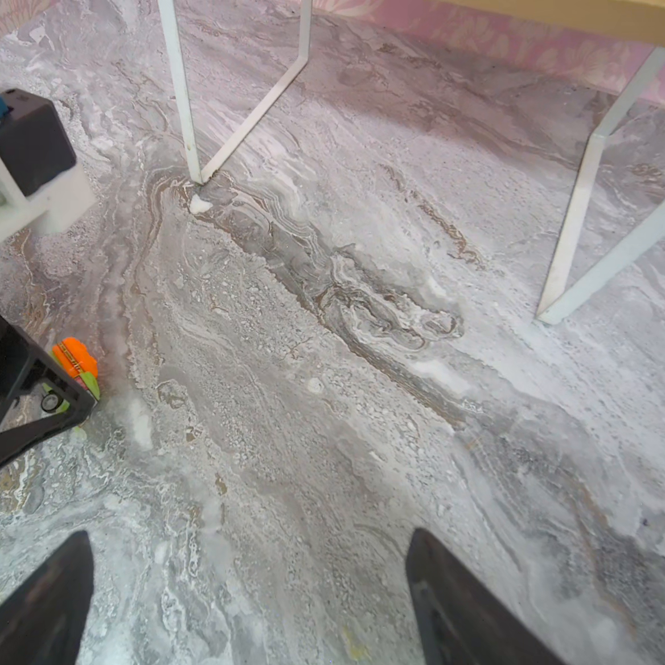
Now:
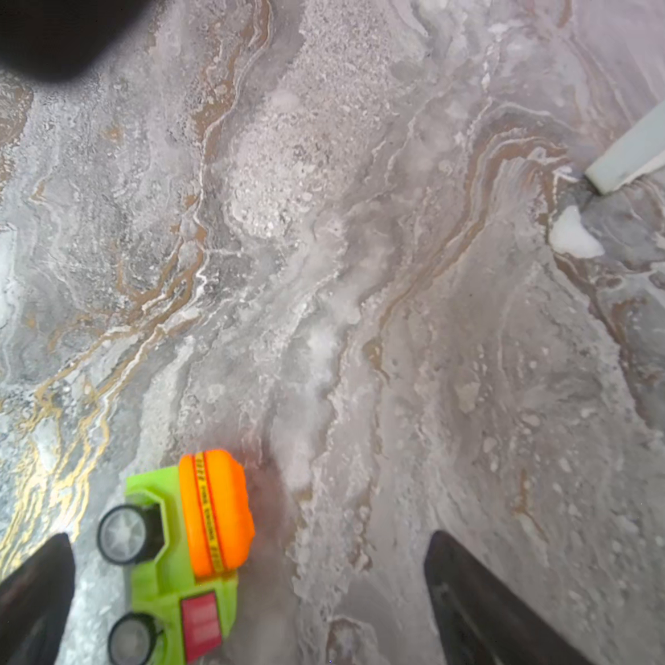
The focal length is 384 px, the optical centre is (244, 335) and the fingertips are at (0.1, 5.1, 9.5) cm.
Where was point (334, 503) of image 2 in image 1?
[141, 349]
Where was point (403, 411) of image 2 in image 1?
[156, 302]
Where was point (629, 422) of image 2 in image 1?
[243, 256]
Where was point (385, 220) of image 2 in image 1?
[120, 239]
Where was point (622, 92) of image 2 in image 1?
[199, 144]
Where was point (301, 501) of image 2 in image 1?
[127, 357]
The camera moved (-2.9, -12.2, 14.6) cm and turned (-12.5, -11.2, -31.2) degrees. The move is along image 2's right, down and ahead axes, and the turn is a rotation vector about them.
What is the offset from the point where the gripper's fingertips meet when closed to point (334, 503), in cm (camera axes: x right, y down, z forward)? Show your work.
Match in image 1: (141, 349)
Lens distortion: small
Corrected for the turn = (141, 349) rotated by (12.5, 11.2, 31.2) degrees = (243, 233)
Shift in y = 233 - 503 = -270 px
Pixels from centre = 233 - 335 = -102 px
Depth = (focal length · move down - pixels from centre · move ahead) / shift = (384 · (-12.2) - (-102) · 14.6) / (-270) = (-4684.8 - (-1489.2)) / (-270) = -3195.6 / (-270) = 11.8 cm
Right of the camera ≈ 2.8 cm
Down from the camera ≈ 4.8 cm
From the fingertips = (right, down, depth) - fingertips = (2.8, 4.8, 11.8) - (0.1, 5.1, 9.5) = (2.7, -0.3, 2.3) cm
Between the fingers? no
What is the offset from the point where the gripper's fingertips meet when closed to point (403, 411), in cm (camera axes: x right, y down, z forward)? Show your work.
Match in image 1: (156, 302)
Lens distortion: small
Corrected for the turn = (156, 302) rotated by (12.5, 11.2, 31.2) degrees = (280, 197)
Shift in y = 197 - 411 = -214 px
Pixels from centre = 197 - 335 = -138 px
Depth = (focal length · move down - pixels from centre · move ahead) / shift = (384 · (-12.2) - (-138) · 14.6) / (-214) = (-4684.8 - (-2014.8)) / (-214) = -2670 / (-214) = 12.5 cm
Right of the camera ≈ 5.2 cm
Down from the camera ≈ 2.3 cm
From the fingertips = (right, down, depth) - fingertips = (5.2, 2.3, 12.5) - (0.1, 5.1, 9.5) = (5.1, -2.8, 3.0) cm
Between the fingers? no
